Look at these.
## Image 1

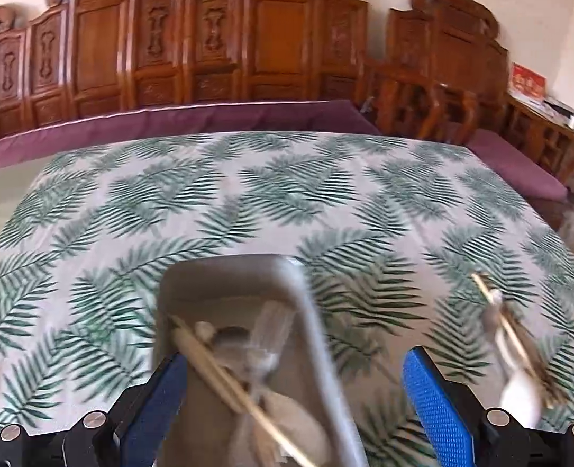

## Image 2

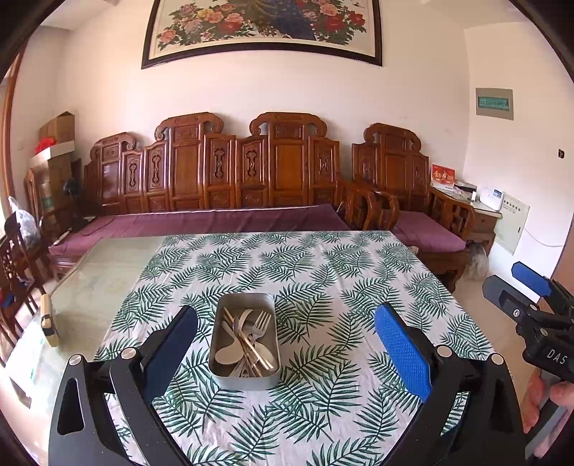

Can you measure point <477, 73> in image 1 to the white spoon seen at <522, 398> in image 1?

157.0 cm.

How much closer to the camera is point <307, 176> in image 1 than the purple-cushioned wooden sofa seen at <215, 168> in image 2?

86.5 cm.

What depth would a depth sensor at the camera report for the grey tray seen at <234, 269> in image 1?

28.4 cm.

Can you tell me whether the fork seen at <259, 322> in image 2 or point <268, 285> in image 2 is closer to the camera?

The fork seen at <259, 322> in image 2.

